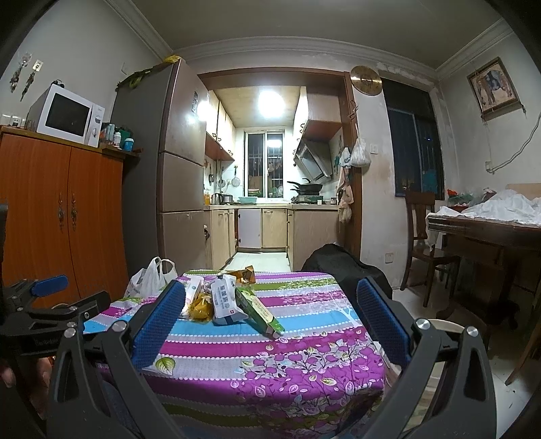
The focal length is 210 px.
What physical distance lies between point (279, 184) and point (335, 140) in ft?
6.059

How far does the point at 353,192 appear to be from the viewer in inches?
67.09

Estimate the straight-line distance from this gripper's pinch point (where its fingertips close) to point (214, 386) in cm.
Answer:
25.6

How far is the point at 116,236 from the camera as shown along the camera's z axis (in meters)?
0.909

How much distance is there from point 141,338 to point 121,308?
2.200 ft

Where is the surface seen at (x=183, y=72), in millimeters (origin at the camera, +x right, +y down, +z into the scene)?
(-593, -1006, 1014)

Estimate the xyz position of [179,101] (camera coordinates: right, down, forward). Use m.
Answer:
(-0.591, -0.775, 1.060)

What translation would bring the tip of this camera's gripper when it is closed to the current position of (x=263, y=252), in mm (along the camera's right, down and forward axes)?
(-144, 449, 3290)

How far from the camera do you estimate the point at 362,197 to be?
1.631m

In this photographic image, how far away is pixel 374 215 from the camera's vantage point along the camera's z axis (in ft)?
5.391

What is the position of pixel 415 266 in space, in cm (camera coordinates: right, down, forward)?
(138.4, 42.2, 163.4)

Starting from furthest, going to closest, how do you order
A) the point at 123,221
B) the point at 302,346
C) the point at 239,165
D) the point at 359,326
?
the point at 239,165
the point at 123,221
the point at 359,326
the point at 302,346

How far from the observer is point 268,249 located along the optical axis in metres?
3.487

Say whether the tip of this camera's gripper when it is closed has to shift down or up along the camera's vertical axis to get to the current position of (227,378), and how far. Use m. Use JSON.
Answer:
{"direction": "down", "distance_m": 0.210}

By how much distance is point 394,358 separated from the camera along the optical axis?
0.213 feet

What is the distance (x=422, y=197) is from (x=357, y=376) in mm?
1920

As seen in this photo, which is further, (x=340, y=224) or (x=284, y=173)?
(x=284, y=173)

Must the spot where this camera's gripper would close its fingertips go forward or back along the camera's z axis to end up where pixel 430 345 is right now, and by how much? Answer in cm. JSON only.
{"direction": "back", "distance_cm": 7.9}

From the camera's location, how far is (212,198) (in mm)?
3271

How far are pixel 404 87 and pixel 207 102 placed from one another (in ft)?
7.059

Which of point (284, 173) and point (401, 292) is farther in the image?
point (284, 173)

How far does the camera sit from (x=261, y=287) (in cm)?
65.0

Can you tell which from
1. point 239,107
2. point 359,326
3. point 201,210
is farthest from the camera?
point 239,107

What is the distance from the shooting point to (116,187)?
2.960ft

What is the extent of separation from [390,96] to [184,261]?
2478mm

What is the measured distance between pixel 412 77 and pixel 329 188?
6.059 feet

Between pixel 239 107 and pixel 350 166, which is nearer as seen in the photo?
pixel 350 166
